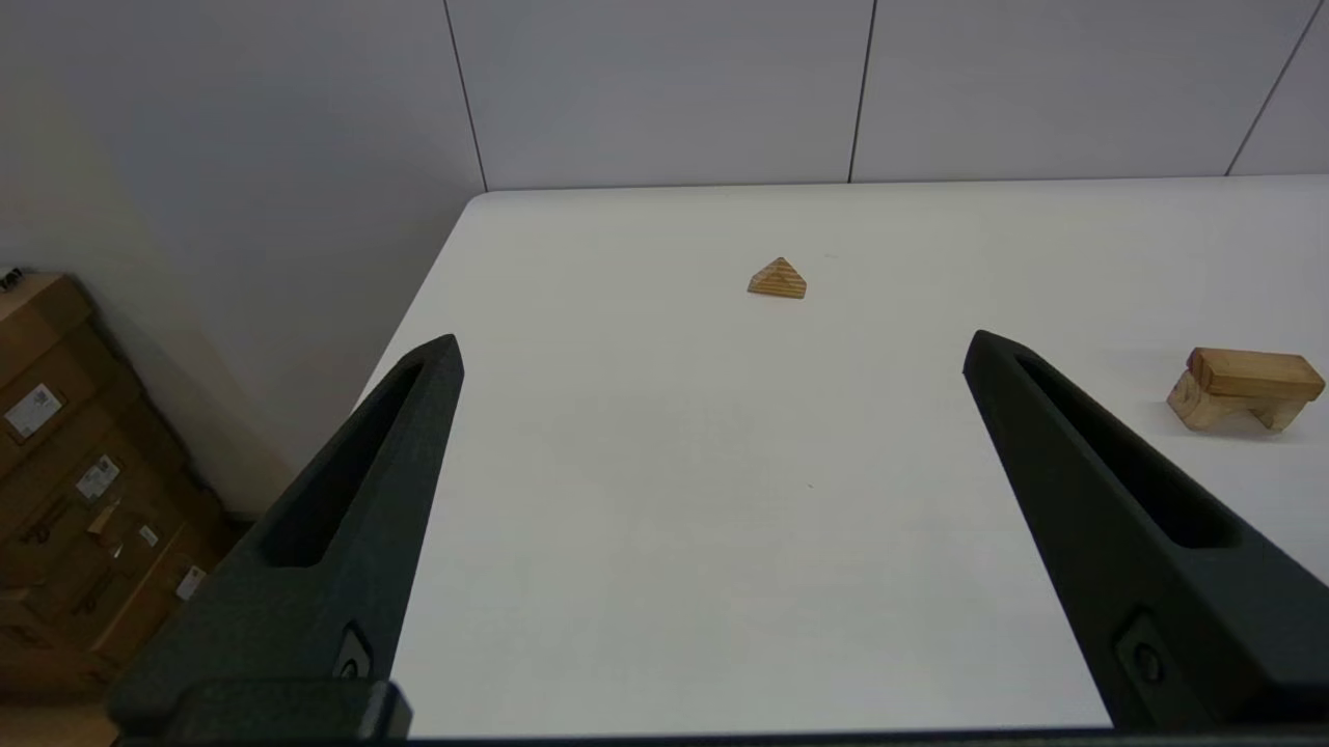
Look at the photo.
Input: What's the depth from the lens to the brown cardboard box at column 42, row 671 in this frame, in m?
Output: 0.981 metres.
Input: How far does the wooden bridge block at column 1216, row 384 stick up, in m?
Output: 0.047 metres.
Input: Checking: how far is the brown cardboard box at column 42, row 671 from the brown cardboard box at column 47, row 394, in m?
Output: 0.444 metres.
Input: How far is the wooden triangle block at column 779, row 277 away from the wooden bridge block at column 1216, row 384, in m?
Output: 0.307 metres.
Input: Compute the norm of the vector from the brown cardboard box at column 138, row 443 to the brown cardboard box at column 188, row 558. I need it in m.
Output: 0.245 metres.
